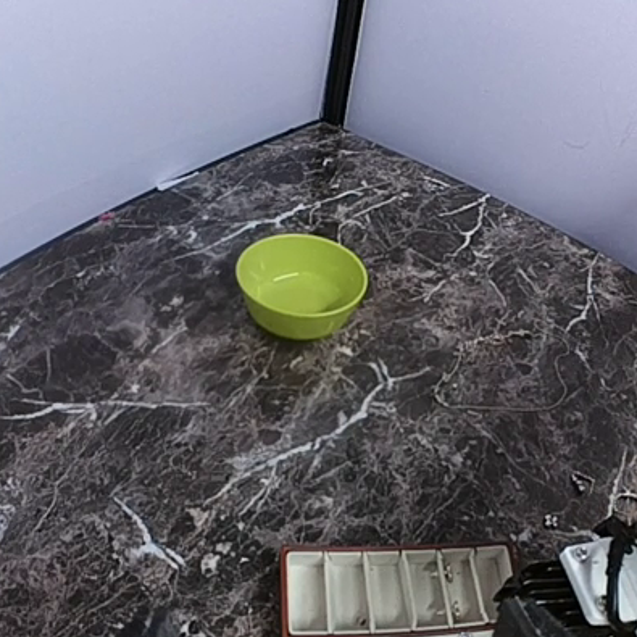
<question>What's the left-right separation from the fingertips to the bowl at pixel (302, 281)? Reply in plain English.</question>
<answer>Taken left-right from the claw, the bowl at pixel (302, 281) is located 2.8 centimeters left.</answer>
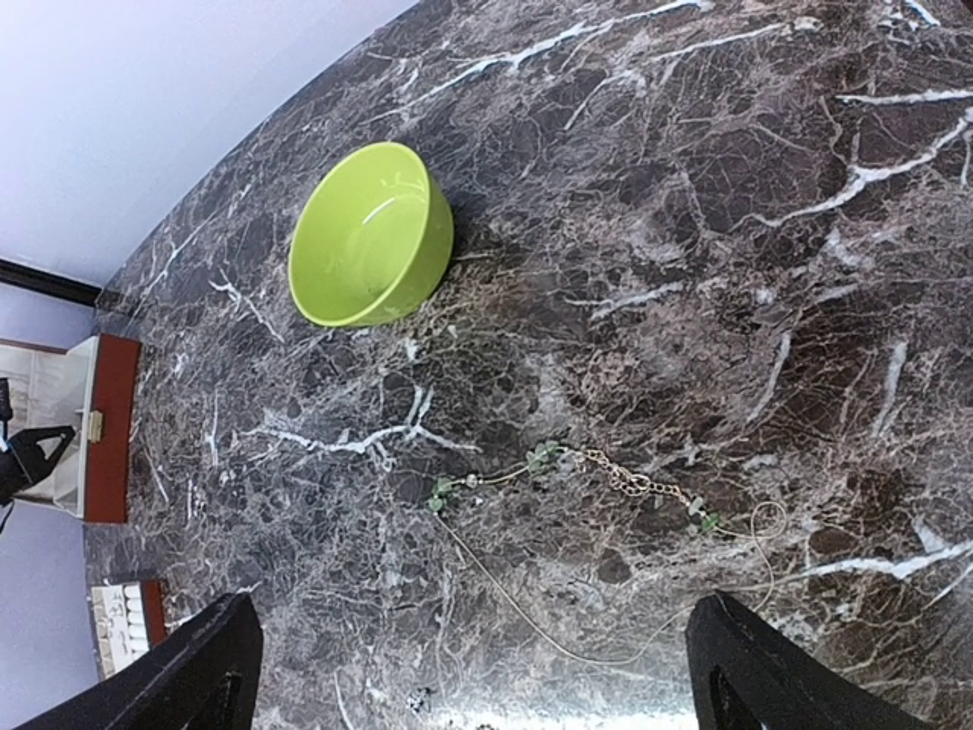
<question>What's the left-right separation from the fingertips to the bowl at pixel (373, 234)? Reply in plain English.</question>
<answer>Taken left-right from the claw, the bowl at pixel (373, 234) is located 6.6 centimeters left.</answer>
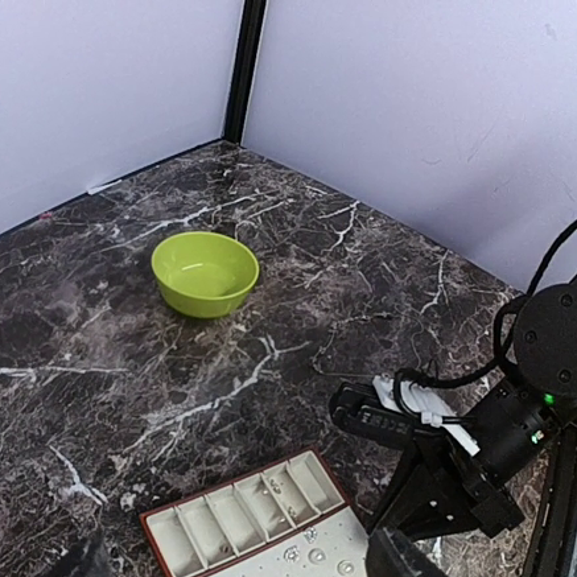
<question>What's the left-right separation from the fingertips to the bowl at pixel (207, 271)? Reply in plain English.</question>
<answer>Taken left-right from the claw, the bowl at pixel (207, 271) is located 3.1 centimeters left.</answer>
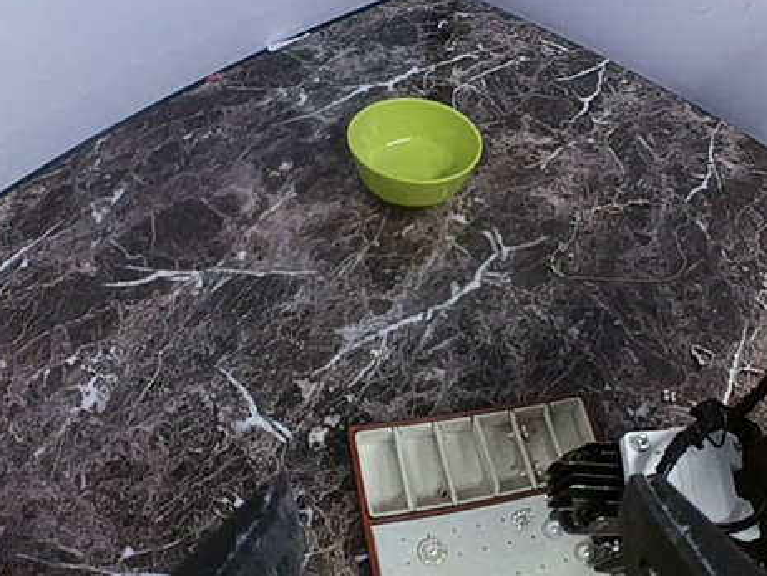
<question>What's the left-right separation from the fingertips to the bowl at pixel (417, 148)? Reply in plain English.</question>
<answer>Taken left-right from the claw, the bowl at pixel (417, 148) is located 3.4 centimeters left.</answer>
